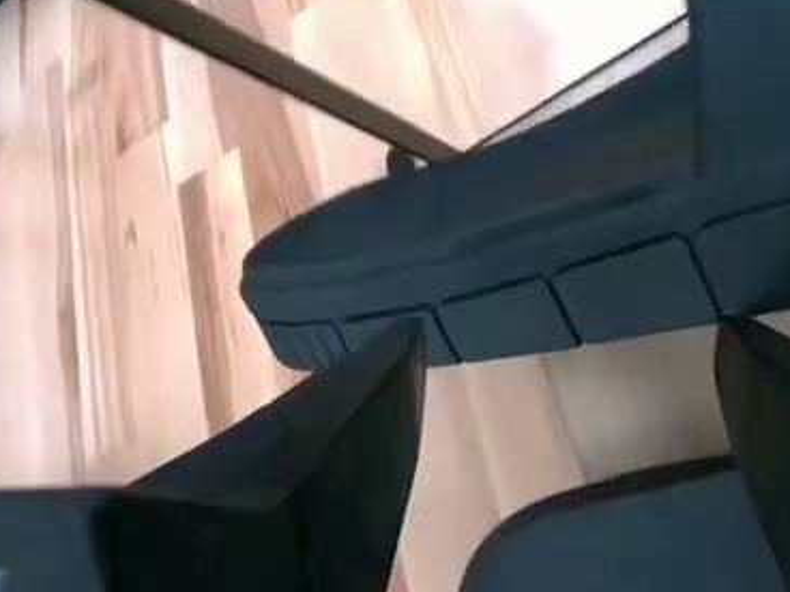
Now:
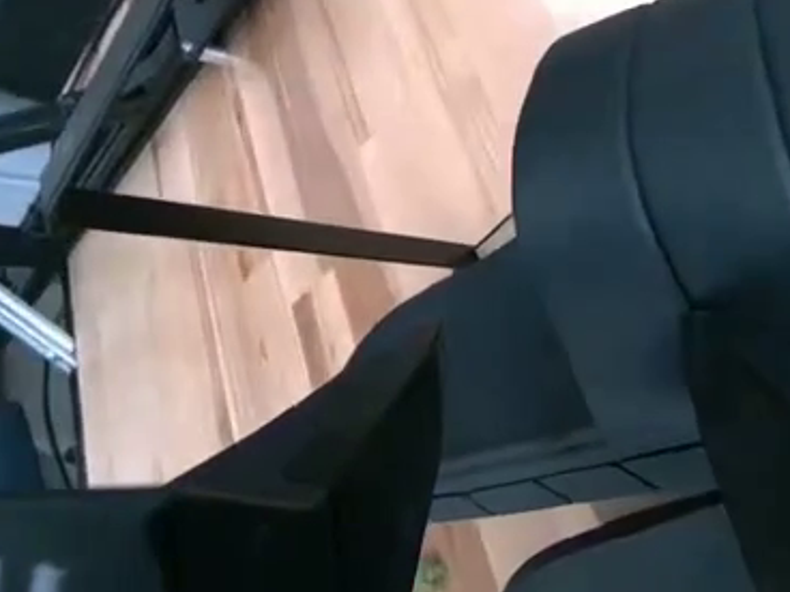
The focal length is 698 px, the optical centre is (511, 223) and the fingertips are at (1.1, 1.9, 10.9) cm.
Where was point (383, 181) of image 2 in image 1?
[316, 61]
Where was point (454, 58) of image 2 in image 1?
out of view
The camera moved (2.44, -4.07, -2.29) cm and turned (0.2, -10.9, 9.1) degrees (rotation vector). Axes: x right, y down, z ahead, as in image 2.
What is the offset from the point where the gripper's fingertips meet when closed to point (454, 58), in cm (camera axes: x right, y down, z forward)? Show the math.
In image 1: out of view, so can't triangulate
Depth by eye ≈ 31.1 cm
Right of the camera = (x − centre x) × depth ÷ focal length = (454 − 511) × 31.1 ÷ 698 = -2.5 cm
Down from the camera = (y − centre y) × depth ÷ focal length = (58 − 223) × 31.1 ÷ 698 = -7.4 cm
Offset = (right, down, depth) − fingertips = (-2.5, -7.4, 31.1) − (1.1, 1.9, 10.9) = (-3.6, -9.3, 20.2) cm
Would the fingertips close on that exact spot? no
